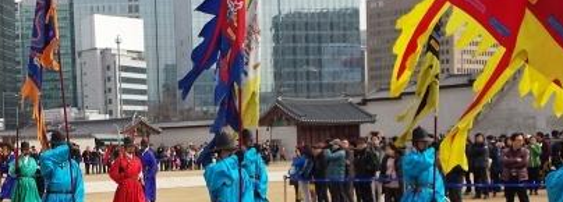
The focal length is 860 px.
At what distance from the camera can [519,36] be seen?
6.48m

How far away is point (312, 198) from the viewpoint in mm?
18654

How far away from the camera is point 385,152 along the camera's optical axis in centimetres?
1825

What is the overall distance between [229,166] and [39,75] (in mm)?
5638

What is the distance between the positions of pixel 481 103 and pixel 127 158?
9.15 meters

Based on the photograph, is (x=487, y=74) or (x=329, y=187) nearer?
(x=487, y=74)

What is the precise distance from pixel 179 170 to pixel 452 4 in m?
37.1

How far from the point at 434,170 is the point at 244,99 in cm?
269

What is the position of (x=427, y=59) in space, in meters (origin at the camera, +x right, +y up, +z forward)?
(1.63, 0.47, 9.75)

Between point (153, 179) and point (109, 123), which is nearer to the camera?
point (153, 179)

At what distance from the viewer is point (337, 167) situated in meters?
17.2

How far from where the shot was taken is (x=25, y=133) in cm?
6616

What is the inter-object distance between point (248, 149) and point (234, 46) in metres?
1.58

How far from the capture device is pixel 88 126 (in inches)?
2574

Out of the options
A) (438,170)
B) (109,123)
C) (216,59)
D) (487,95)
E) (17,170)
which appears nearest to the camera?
(487,95)

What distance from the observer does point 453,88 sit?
3987 cm

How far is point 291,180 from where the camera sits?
1834cm

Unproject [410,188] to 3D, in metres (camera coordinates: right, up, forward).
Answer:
(1.56, -1.06, 10.46)

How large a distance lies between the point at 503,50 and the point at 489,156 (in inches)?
611

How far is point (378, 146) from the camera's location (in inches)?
773

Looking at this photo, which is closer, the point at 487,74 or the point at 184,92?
the point at 487,74

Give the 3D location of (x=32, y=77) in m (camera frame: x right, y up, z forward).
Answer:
(-3.63, 0.35, 12.47)

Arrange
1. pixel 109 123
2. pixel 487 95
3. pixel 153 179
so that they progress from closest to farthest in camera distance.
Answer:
pixel 487 95 < pixel 153 179 < pixel 109 123
